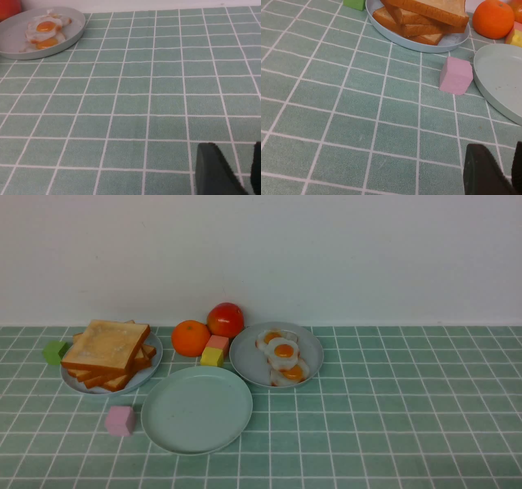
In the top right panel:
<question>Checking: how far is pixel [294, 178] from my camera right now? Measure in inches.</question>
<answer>It's about 8.4 inches away.</answer>
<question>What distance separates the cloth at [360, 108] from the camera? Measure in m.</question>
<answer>It's about 0.281 meters away.</answer>
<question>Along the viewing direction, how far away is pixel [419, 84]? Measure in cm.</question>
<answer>Somewhere near 33.3 centimeters.</answer>
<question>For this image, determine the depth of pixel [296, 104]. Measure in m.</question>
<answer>Looks like 0.268 meters.</answer>
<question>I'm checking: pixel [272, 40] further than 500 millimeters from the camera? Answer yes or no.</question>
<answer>No</answer>
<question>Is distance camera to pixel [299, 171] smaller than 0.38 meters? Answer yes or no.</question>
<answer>Yes</answer>
